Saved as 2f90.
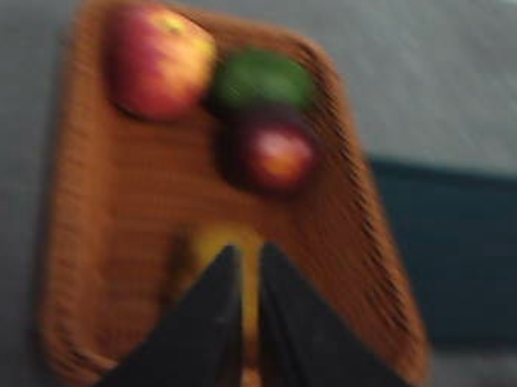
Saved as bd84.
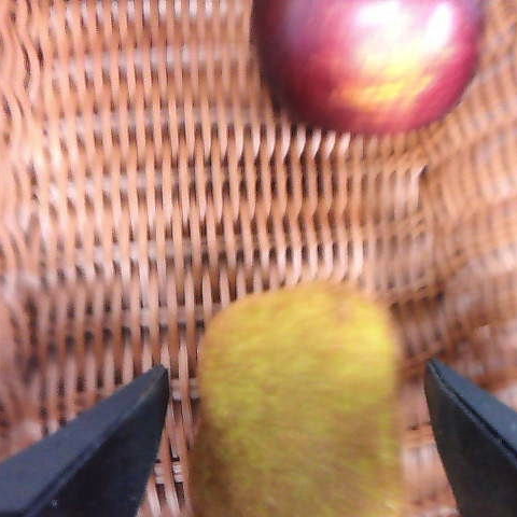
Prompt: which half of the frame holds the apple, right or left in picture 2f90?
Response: left

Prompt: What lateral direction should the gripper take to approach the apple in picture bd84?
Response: right

